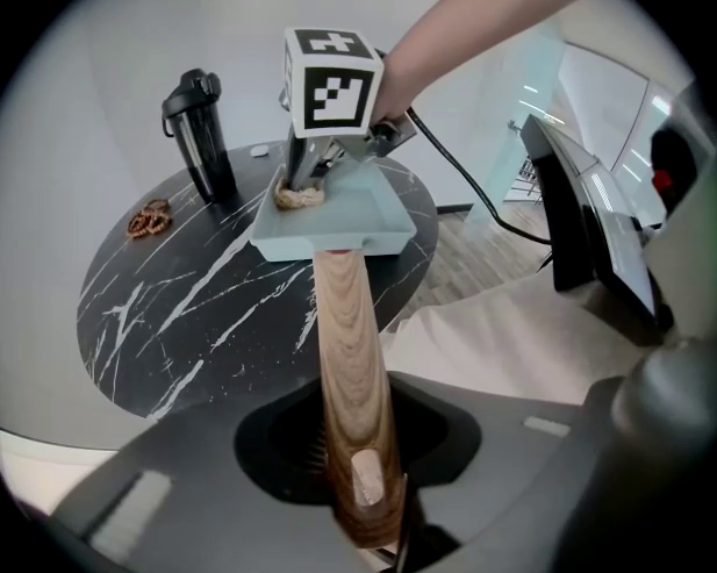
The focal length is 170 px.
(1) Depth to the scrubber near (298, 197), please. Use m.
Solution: 0.217 m
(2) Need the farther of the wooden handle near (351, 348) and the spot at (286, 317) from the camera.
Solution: the spot at (286, 317)
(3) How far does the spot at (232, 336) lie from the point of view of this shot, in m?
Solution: 0.125 m
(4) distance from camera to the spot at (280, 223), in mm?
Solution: 207 mm
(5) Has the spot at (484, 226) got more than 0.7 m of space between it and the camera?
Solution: yes
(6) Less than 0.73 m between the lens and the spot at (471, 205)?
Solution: no
